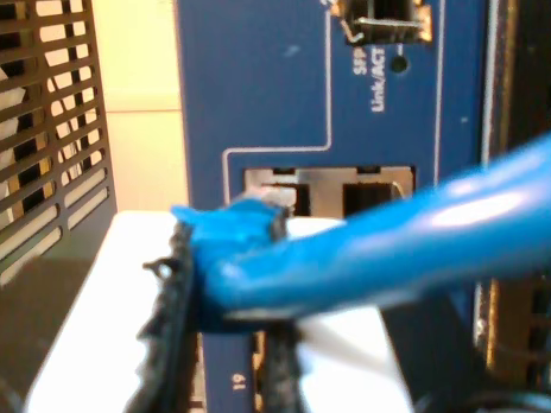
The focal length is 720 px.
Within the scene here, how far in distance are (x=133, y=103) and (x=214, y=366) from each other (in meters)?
2.029

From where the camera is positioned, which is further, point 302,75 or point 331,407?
point 302,75

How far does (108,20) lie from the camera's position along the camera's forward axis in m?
2.038

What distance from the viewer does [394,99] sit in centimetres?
11.0

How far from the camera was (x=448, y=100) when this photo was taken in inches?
4.29

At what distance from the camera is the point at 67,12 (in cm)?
45.7

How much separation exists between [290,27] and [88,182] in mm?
408

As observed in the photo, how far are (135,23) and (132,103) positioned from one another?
0.224 meters

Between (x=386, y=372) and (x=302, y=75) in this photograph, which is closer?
(x=386, y=372)

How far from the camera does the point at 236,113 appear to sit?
4.44 inches

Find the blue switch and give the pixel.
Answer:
[265,95]

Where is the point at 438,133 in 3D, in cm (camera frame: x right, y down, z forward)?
(2.5, -1.1, 11.1)

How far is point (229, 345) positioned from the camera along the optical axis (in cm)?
12.7

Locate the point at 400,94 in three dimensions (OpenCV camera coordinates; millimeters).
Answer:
(19, -17, 110)

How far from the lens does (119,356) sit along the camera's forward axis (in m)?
0.074

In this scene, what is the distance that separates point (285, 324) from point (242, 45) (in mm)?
47

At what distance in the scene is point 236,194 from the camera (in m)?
0.117

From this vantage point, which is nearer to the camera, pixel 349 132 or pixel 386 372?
pixel 386 372
